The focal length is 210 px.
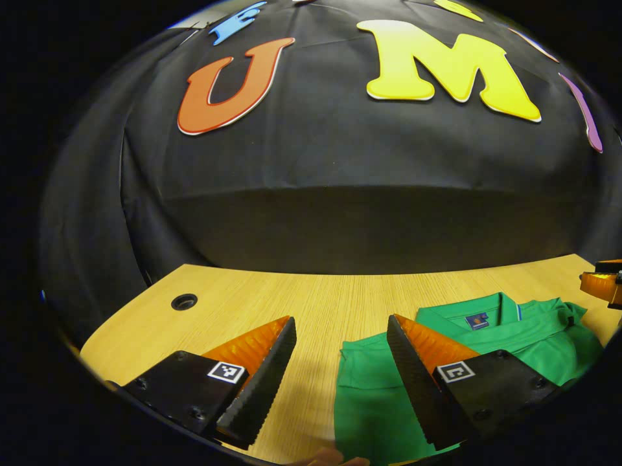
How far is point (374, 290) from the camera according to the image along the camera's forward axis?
0.946 ft

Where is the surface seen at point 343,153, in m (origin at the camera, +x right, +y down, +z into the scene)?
(0.041, -0.124, 0.263)

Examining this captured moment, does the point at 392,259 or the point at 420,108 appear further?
the point at 392,259

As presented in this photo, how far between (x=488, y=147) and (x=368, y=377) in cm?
37.0

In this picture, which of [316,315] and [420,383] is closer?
[420,383]

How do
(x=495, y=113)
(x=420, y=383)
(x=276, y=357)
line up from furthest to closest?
(x=495, y=113) → (x=276, y=357) → (x=420, y=383)

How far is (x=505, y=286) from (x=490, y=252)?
75 millimetres

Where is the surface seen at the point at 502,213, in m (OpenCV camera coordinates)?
(0.293, -0.037, 0.218)

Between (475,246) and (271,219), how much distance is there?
1.098ft

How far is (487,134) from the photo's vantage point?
18.8cm

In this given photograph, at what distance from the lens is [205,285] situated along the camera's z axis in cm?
33.4

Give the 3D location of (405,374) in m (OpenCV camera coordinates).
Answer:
(0.047, 0.089, 0.079)

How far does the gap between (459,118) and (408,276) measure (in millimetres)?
303

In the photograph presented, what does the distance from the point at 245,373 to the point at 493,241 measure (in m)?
0.375

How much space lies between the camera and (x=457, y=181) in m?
0.225

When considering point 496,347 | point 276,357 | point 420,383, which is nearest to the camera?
point 420,383

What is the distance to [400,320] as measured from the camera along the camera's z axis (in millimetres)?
122

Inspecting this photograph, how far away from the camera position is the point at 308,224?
31.0 centimetres

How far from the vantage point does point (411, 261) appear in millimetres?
299

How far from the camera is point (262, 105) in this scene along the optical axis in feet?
0.920

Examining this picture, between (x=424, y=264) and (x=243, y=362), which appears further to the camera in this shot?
(x=424, y=264)

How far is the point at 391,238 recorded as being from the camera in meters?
0.288

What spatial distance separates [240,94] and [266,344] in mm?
424
